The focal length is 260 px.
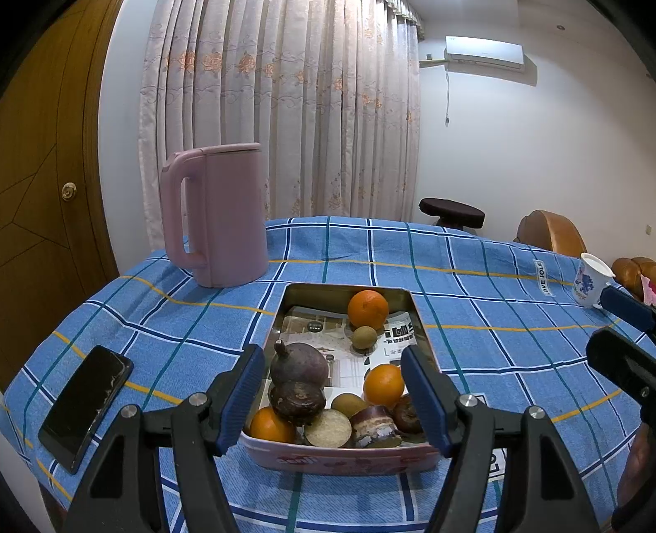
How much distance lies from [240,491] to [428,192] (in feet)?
9.254

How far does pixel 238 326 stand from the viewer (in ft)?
0.944

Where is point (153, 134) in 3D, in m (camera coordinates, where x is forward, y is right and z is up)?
(0.614, -0.579, 0.449)

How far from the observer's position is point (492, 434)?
0.051 m

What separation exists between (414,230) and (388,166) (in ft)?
5.915

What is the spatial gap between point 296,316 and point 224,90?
1.019 m

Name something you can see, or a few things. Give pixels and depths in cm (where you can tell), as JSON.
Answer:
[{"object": "pink metal tin", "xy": [341, 455], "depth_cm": 12.3}, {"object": "orange", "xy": [368, 309], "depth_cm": 27.1}, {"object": "pink kettle", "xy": [215, 213], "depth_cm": 33.0}, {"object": "purple round fruit", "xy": [300, 364], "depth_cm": 18.7}, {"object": "black phone", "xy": [86, 401]}]

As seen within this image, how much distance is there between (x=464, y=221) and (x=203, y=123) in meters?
1.996

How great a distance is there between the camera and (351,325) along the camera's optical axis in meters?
0.300

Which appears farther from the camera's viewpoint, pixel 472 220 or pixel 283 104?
pixel 472 220

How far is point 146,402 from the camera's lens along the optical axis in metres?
0.170

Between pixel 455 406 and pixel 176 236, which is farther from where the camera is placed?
pixel 176 236

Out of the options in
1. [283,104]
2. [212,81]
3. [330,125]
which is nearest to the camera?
[212,81]

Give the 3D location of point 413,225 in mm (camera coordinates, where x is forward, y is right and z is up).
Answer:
(485, 170, 84)

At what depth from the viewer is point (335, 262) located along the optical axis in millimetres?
447

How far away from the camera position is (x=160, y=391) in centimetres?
18.5

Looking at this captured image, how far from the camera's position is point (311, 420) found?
15.2 centimetres

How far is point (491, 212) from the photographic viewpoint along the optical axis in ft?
7.218
